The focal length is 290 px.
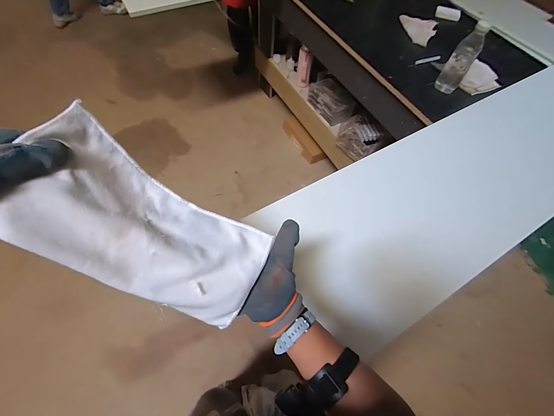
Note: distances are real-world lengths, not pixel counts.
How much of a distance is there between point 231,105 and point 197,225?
1837mm

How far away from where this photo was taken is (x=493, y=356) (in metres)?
1.460

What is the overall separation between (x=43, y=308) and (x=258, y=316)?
4.717ft

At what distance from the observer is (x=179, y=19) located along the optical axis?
7.291ft

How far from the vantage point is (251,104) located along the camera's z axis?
2.006 metres

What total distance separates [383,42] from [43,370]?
2.006 m

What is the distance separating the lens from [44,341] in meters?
1.307

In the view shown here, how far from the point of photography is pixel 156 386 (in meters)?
1.271

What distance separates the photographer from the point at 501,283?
1715 millimetres

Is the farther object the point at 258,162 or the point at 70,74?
the point at 70,74

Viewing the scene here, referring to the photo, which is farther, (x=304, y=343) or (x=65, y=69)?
(x=65, y=69)

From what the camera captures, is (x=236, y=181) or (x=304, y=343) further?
(x=236, y=181)

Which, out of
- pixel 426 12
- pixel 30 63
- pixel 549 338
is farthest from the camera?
pixel 30 63

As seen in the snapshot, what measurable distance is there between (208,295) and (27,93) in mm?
2319

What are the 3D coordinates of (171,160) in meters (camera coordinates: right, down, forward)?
(-0.645, -0.293, 1.760)

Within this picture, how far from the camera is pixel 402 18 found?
1187 millimetres

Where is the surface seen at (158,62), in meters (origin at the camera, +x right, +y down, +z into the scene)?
(-0.913, -1.120, 2.207)

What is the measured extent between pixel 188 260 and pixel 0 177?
0.591 ft

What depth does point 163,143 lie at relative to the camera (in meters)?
1.799

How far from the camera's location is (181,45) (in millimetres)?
2257

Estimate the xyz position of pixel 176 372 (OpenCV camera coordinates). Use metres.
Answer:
(-0.447, 0.730, 1.272)

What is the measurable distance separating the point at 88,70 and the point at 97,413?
2.111 m

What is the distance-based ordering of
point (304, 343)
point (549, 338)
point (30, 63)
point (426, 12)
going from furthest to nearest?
point (30, 63), point (549, 338), point (426, 12), point (304, 343)
